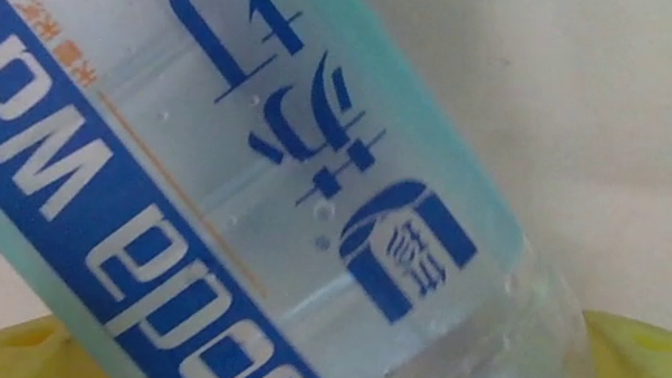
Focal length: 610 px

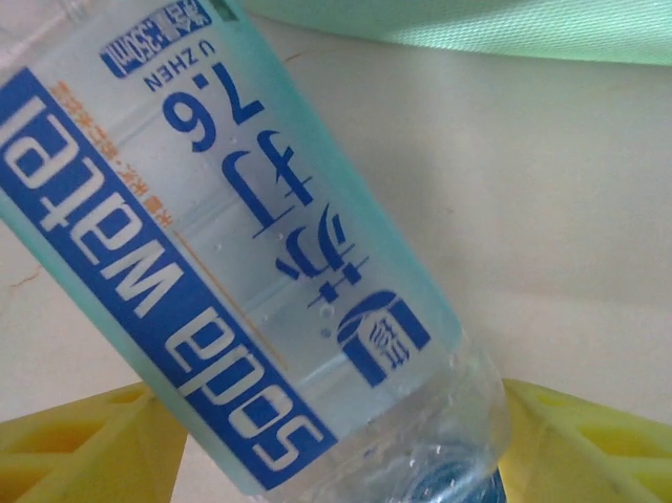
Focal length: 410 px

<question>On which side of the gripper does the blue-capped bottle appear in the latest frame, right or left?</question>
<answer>left</answer>
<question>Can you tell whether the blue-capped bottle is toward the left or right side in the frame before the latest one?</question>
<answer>left</answer>
